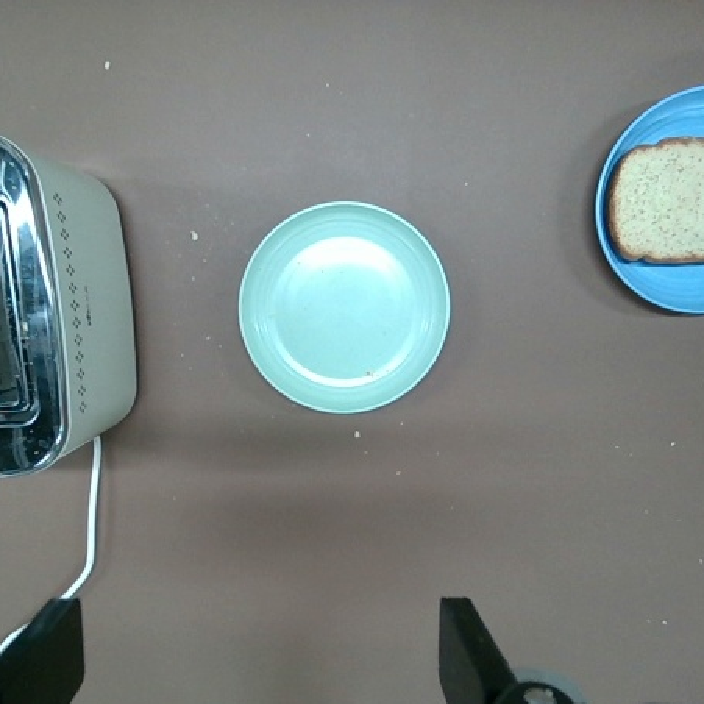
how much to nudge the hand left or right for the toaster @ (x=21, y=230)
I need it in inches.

Looks like 7.3 in left.

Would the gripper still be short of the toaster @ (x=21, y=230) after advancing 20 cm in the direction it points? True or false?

True

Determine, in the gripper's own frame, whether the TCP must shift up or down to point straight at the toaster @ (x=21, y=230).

Move up.

